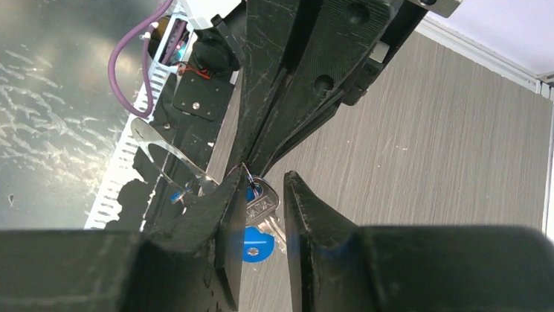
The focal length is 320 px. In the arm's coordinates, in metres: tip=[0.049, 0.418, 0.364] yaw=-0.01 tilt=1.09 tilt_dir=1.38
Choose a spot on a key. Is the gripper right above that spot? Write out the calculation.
Key: pixel (262, 219)
Where the gripper would land: (260, 177)
Error right in the picture ≈ 0.006 m
Error up in the picture ≈ -0.020 m
Picture right, in the arm's axes = (cos(yaw), sin(yaw)) = (cos(-0.01), sin(-0.01)) = (1.000, -0.010)
Picture up, in the arm's axes = (-sin(yaw), cos(yaw)) = (0.010, 1.000)
Move = error right × picture right + error up × picture up = 0.006 × (1.000, -0.010) + (-0.020) × (0.010, 1.000) = (0.006, -0.020) m
New position = tip + move = (0.049, 0.418) + (0.006, -0.020) = (0.055, 0.398) m
Distance to move = √(0.006² + (-0.020)²) = 0.021 m
Lined up (within 0.02 m)? 0.021 ≥ 0.02, so no
